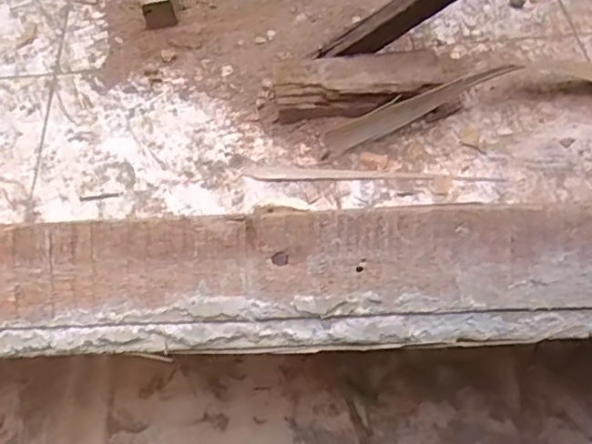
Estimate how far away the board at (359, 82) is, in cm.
82.2
